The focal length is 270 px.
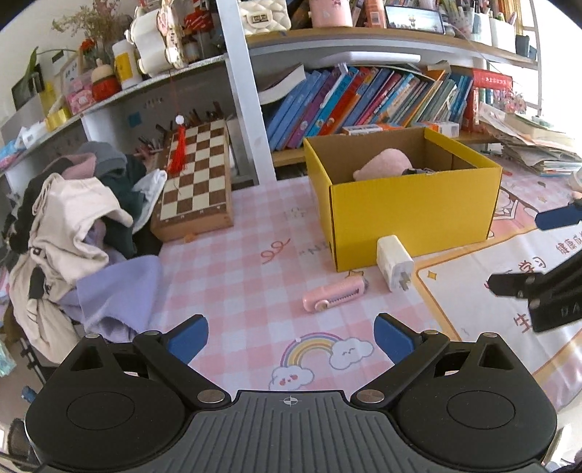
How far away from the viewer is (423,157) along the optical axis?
18.20 inches

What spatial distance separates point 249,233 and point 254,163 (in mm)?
215

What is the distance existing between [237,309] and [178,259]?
0.165 metres

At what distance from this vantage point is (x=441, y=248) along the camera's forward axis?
1.086ft

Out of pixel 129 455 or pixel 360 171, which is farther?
pixel 360 171

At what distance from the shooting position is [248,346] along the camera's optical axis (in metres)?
0.271

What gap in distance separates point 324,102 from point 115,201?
50.7 cm

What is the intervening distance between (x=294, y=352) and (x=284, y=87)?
1.730 ft

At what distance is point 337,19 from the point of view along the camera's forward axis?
396 millimetres

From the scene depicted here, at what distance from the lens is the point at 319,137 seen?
436 millimetres

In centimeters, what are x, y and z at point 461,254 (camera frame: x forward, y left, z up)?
(32.3, -23.3, -0.5)

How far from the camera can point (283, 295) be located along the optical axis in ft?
1.063

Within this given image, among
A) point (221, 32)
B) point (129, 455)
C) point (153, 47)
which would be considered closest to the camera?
point (129, 455)

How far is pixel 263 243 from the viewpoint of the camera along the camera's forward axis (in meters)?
0.415

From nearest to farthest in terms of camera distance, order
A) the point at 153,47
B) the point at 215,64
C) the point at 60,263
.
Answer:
the point at 60,263 < the point at 153,47 < the point at 215,64

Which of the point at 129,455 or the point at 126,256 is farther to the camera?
the point at 126,256

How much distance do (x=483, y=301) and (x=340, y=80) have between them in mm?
566

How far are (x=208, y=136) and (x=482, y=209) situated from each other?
1.740ft

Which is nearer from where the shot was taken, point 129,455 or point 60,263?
point 129,455

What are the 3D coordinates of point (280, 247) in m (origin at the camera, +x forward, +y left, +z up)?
(0.399, 0.016, 0.004)

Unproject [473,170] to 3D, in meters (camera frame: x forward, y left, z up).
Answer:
(0.261, -0.216, 0.096)

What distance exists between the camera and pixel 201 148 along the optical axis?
51.4 centimetres

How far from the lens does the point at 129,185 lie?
1.529 ft
